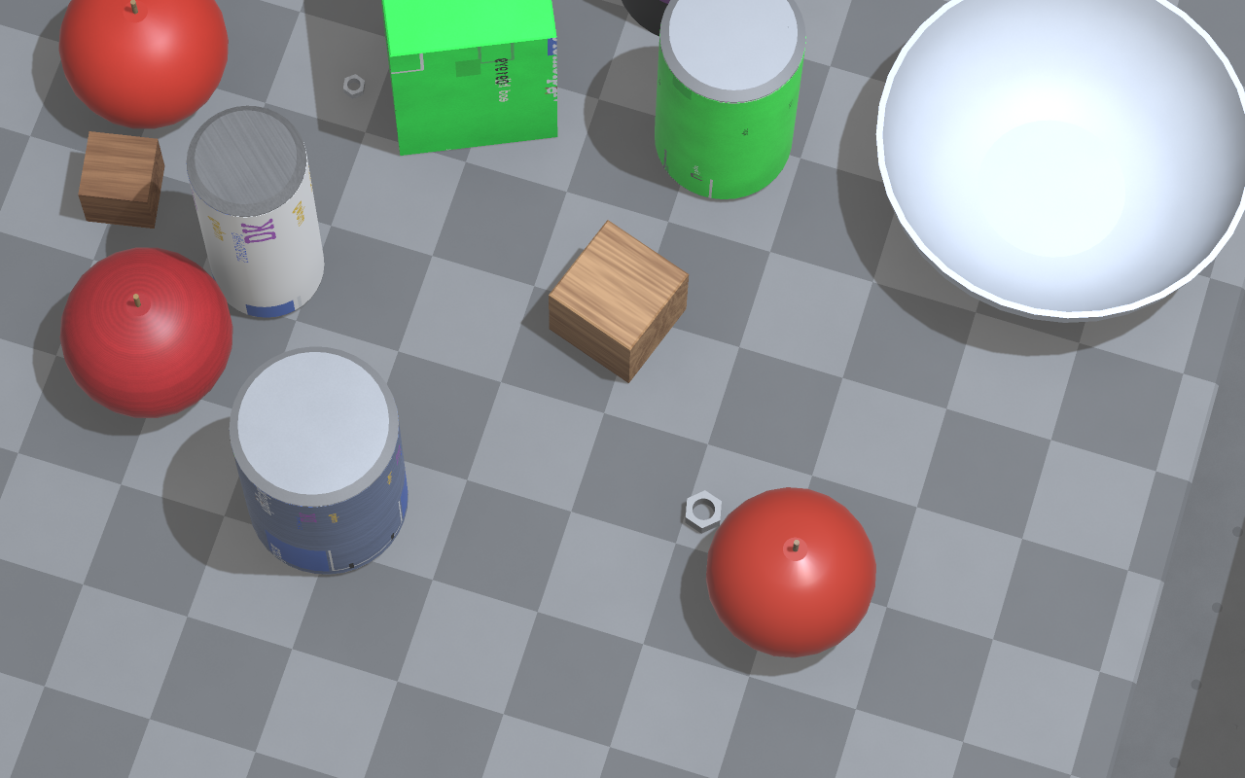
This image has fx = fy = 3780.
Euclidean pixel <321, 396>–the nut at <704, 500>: 0.20 m
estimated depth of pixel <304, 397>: 1.65 m
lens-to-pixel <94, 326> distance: 1.71 m
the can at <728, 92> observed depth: 1.69 m
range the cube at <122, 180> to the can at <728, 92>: 0.29 m
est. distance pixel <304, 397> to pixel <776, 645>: 0.24 m
